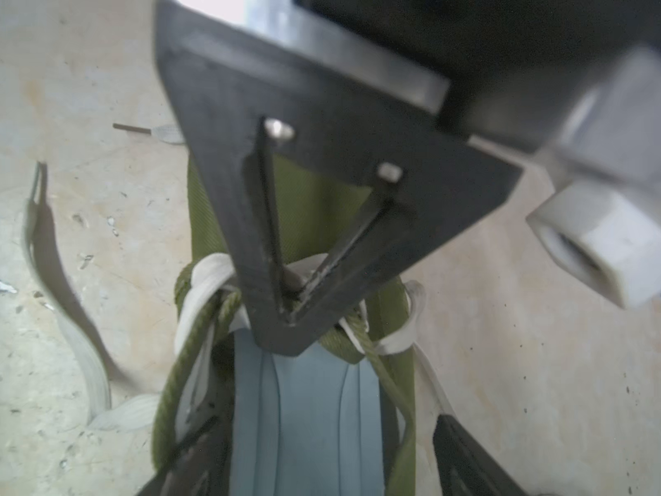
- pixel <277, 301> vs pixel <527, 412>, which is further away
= pixel <527, 412>
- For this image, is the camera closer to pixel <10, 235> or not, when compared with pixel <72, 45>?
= yes
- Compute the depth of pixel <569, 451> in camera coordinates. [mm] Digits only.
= 214
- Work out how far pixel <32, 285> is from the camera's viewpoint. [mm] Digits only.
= 138
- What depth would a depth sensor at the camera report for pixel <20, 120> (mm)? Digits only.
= 148
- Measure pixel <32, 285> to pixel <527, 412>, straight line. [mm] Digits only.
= 324
